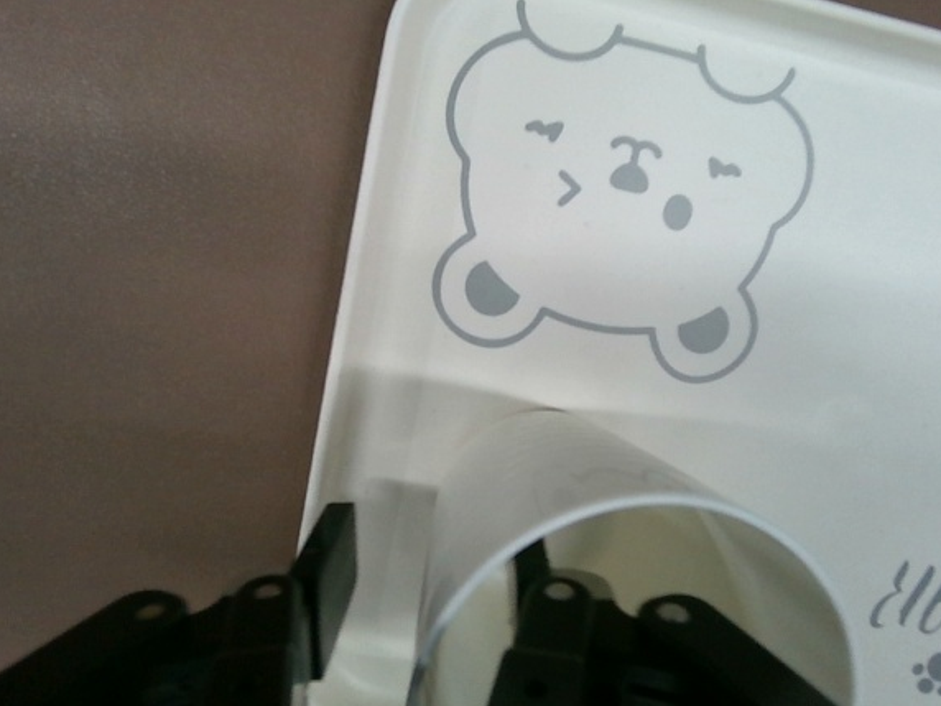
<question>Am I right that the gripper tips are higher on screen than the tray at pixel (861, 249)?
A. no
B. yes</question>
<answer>A</answer>
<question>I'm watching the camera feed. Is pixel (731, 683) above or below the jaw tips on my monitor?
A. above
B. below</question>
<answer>B</answer>
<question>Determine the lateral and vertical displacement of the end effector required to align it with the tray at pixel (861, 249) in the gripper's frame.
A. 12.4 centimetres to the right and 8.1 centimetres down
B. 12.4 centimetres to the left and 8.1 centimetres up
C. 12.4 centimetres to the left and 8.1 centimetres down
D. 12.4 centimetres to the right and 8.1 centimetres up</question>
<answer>D</answer>
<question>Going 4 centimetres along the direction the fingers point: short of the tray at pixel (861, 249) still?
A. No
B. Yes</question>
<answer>A</answer>
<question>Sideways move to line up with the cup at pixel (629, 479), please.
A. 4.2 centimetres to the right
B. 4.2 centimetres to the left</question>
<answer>A</answer>
